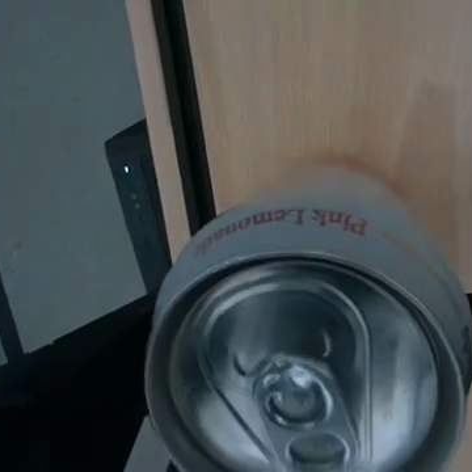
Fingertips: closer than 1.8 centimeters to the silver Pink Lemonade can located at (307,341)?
nope

